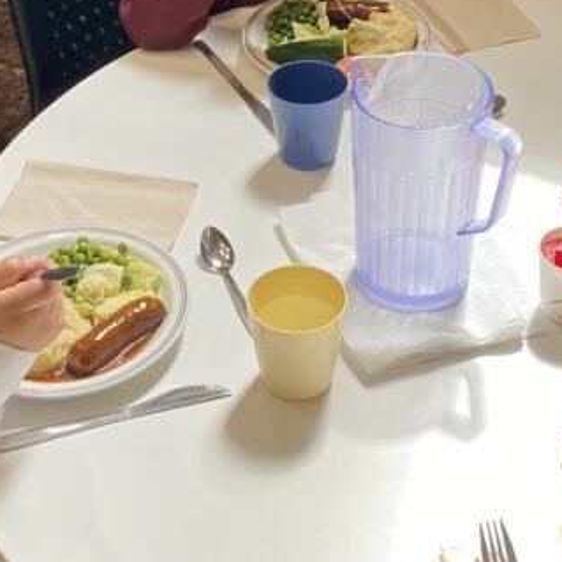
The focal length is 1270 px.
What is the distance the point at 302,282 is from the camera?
115 centimetres

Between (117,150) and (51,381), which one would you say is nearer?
(51,381)

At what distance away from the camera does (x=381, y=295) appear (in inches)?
48.4

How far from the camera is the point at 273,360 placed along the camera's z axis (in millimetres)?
1095

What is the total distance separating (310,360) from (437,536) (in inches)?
7.2

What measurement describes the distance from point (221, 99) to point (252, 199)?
209 millimetres

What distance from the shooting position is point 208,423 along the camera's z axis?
3.64 ft

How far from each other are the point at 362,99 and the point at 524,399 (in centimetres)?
31

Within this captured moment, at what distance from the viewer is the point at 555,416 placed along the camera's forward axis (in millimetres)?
1116

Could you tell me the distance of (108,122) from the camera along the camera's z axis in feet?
4.87

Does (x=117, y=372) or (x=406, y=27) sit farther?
(x=406, y=27)

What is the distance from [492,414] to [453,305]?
141mm

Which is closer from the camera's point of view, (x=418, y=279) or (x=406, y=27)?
(x=418, y=279)

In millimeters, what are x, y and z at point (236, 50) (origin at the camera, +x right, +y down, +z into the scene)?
(-56, -296, 1613)

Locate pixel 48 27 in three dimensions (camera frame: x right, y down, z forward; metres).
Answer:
(-0.33, -0.35, 1.76)

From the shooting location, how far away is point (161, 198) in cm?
136

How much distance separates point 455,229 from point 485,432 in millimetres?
214

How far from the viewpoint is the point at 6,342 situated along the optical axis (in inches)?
42.5

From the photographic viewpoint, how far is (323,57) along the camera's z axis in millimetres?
1529

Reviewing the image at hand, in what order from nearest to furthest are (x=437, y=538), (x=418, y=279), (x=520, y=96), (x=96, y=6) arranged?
(x=437, y=538) < (x=418, y=279) < (x=520, y=96) < (x=96, y=6)

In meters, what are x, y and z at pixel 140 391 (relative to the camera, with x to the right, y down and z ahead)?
(-0.13, 0.10, 1.15)

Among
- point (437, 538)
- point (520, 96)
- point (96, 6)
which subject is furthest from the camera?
point (96, 6)

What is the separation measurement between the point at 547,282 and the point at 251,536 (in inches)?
15.0
